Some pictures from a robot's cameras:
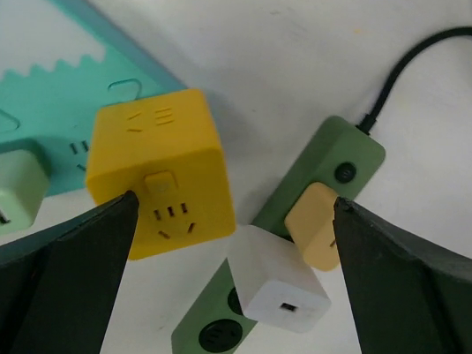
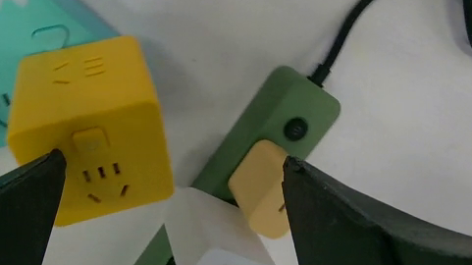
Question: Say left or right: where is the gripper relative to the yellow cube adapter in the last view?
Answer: right

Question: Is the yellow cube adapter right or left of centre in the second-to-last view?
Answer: left

